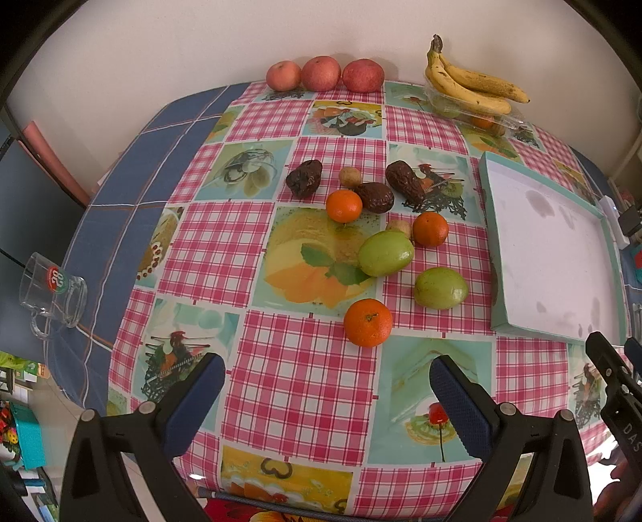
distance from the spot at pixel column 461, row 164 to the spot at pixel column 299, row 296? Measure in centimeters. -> About 28 cm.
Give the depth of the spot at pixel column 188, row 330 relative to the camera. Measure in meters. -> Looks like 0.22 m.
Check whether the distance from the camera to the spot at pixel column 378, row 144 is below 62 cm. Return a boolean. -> True
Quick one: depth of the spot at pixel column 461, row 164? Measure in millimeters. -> The camera is 272 mm from the spot at pixel column 461, row 164.
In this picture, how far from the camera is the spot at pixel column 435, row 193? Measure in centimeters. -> The depth is 26 cm.
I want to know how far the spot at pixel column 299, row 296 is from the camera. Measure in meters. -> Looks like 0.22 m.
